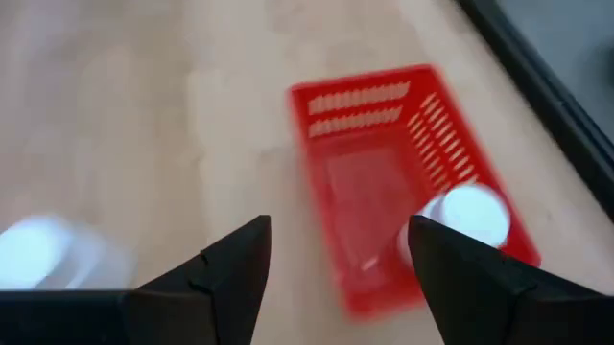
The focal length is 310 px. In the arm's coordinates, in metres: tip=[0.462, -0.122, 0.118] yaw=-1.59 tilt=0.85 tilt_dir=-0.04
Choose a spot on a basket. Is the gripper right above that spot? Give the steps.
Basket: pixel (390, 149)
Spot straight below the gripper: (318, 281)
Gap right in the image ≈ 0.061 m
Gap up in the image ≈ 0.105 m
Image right, in the arm's axes = (cos(yaw), sin(yaw)) = (cos(-1.59), sin(-1.59)) = (-0.019, -1.000)
Image up, in the arm's axes = (-sin(yaw), cos(yaw)) = (1.000, -0.019)
Move = gap right × image right + gap up × image up = 0.061 × (-0.019, -1.000) + 0.105 × (1.000, -0.019) = (0.104, -0.063) m
Target = tip + move = (0.462, -0.122) + (0.104, -0.063) = (0.566, -0.185) m
Distance to move = √(0.104² + (-0.063)²) = 0.122 m
Lined up (within 0.02 m)? 0.122 ≥ 0.02, so no
